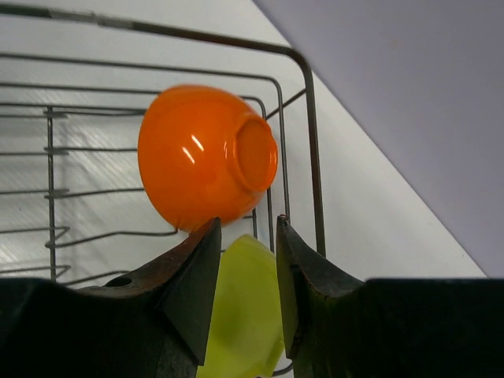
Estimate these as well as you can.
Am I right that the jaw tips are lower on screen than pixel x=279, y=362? no
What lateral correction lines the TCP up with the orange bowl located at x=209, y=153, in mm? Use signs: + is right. -27
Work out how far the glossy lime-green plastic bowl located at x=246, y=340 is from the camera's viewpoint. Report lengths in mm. 184
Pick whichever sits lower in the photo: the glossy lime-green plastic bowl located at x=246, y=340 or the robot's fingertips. the glossy lime-green plastic bowl located at x=246, y=340
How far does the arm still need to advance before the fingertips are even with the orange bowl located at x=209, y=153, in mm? 62
